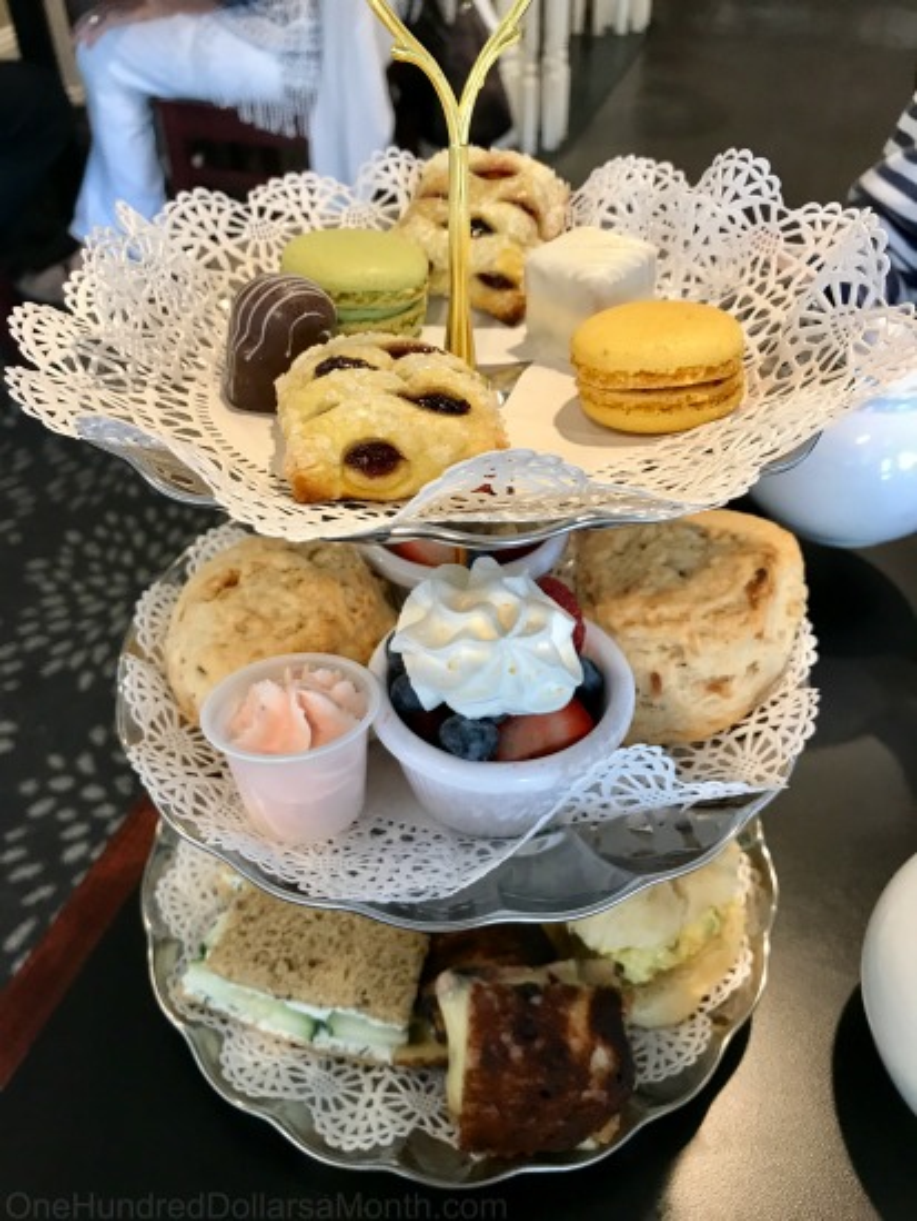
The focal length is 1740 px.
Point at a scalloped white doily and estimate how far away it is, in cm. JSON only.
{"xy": [394, 806], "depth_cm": 58.5}
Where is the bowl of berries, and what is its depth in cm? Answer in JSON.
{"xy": [498, 695], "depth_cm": 53.8}
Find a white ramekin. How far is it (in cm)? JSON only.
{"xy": [505, 782], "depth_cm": 53.5}
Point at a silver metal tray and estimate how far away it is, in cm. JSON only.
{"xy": [529, 869], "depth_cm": 56.9}
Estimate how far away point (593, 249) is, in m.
0.600
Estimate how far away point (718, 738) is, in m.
0.601
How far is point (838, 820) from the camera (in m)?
0.733
